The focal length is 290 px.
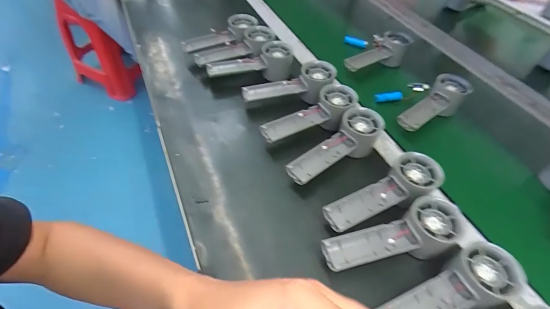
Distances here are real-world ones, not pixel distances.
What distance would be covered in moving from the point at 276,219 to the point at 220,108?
207mm

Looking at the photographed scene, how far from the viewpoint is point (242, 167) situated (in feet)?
1.507

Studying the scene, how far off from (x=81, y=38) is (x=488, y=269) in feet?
5.547

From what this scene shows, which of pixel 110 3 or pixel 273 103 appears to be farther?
pixel 110 3

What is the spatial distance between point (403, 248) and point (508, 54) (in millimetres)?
1147

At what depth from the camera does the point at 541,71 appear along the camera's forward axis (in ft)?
2.185

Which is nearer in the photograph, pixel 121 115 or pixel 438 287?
pixel 438 287

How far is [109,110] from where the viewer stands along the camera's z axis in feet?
4.682

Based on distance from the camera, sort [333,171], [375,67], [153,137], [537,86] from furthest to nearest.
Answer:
1. [153,137]
2. [537,86]
3. [375,67]
4. [333,171]

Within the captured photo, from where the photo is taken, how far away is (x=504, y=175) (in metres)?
0.505

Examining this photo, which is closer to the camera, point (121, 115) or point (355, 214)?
point (355, 214)

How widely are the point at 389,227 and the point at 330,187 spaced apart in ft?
0.359

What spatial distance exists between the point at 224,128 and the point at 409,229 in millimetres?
301

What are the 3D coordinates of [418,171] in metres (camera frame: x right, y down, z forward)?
(0.189, 0.022, 0.381)

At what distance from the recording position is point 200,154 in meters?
0.431

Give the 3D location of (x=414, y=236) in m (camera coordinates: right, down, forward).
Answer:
(0.159, 0.093, 0.329)

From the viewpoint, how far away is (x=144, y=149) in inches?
55.69

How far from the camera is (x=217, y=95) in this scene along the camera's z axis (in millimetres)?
507

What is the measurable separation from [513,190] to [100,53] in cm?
147.6

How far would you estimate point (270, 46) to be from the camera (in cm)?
53.2

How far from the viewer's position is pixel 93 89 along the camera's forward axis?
1.414 metres

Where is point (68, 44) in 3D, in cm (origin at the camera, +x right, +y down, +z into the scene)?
(-94.2, -50.1, 131.9)

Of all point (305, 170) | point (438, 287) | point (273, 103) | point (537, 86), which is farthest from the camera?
point (537, 86)
